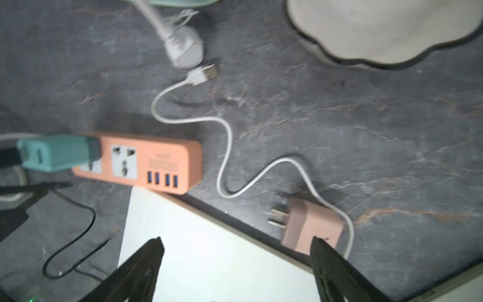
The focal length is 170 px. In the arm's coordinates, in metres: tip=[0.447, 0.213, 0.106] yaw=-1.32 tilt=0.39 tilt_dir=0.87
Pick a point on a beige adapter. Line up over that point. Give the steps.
Beige adapter: at (309, 220)
Where the gripper would land: (258, 187)
Error right in the picture ~ 0.050 m
Error up in the picture ~ -0.016 m
Picture right, in the arm's axes = (cos(yaw), sin(yaw)) = (cos(-1.32), sin(-1.32)) = (0.248, -0.969)
Picture up, in the arm's axes = (-sin(yaw), cos(yaw)) = (0.969, 0.248)
Move = error right * picture right + error up * picture up = 0.050 * (0.248, -0.969) + (-0.016) * (0.969, 0.248) = (-0.003, -0.052) m
Goal = tip + move = (0.447, 0.213) + (-0.003, -0.052) = (0.444, 0.161) m
Distance to move = sqrt((-0.003)**2 + (-0.052)**2) = 0.052 m
Lined up already (within 0.02 m)? 0.052 >= 0.02, so no
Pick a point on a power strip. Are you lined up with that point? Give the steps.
Power strip: at (160, 164)
Where the gripper would land: (258, 187)
Error right in the picture ~ -0.098 m
Error up in the picture ~ 0.024 m
Picture right, in the arm's axes = (cos(yaw), sin(yaw)) = (cos(-1.32), sin(-1.32)) = (0.248, -0.969)
Picture up, in the arm's axes = (-sin(yaw), cos(yaw)) = (0.969, 0.248)
Move = error right * picture right + error up * picture up = -0.098 * (0.248, -0.969) + 0.024 * (0.969, 0.248) = (-0.001, 0.101) m
Goal = tip + move = (0.447, 0.213) + (-0.001, 0.101) = (0.446, 0.314) m
Distance to move = sqrt((-0.001)**2 + 0.101**2) = 0.101 m
Lined up (within 0.02 m)? 0.101 >= 0.02, so no
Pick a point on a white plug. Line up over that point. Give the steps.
White plug: at (183, 42)
Where the gripper would land: (258, 187)
Error right in the picture ~ -0.061 m
Error up in the picture ~ 0.127 m
Picture right, in the arm's axes = (cos(yaw), sin(yaw)) = (cos(-1.32), sin(-1.32)) = (0.248, -0.969)
Picture up, in the arm's axes = (-sin(yaw), cos(yaw)) = (0.969, 0.248)
Move = error right * picture right + error up * picture up = -0.061 * (0.248, -0.969) + 0.127 * (0.969, 0.248) = (0.108, 0.091) m
Goal = tip + move = (0.447, 0.213) + (0.108, 0.091) = (0.555, 0.304) m
Distance to move = sqrt(0.108**2 + 0.091**2) = 0.141 m
Lined up already (within 0.02 m)? 0.141 >= 0.02, so no
